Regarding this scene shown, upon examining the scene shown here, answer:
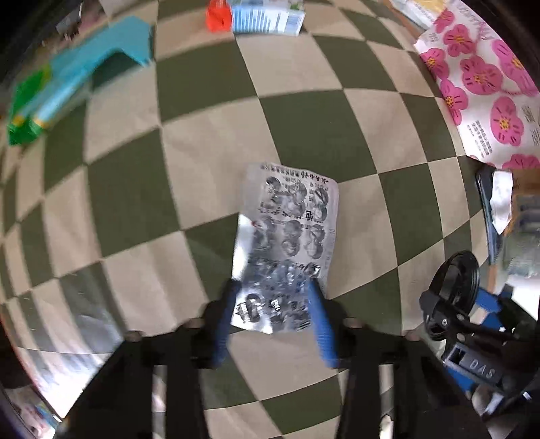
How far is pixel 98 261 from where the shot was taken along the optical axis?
0.444 feet

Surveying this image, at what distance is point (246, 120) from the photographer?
0.15 meters

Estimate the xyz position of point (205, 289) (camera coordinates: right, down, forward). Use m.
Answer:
(-0.050, 0.047, 0.150)

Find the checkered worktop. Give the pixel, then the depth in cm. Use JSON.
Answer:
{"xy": [209, 142], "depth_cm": 14.3}

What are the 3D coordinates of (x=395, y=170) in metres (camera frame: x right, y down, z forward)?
(0.121, -0.057, 0.168)

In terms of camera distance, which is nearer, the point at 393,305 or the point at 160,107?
the point at 160,107

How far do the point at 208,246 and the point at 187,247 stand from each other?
16mm

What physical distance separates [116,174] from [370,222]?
0.22m

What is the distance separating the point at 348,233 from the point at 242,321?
0.11 m

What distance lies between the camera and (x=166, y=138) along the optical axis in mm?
139

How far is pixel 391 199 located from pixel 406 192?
0.02 m

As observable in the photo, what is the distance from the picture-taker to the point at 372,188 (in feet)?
0.54

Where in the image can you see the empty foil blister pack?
(287,233)

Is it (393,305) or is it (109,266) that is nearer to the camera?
(109,266)

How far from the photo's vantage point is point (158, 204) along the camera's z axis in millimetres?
141

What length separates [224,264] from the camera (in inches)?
5.97

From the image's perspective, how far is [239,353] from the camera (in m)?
0.16

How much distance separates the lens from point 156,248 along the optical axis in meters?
0.14
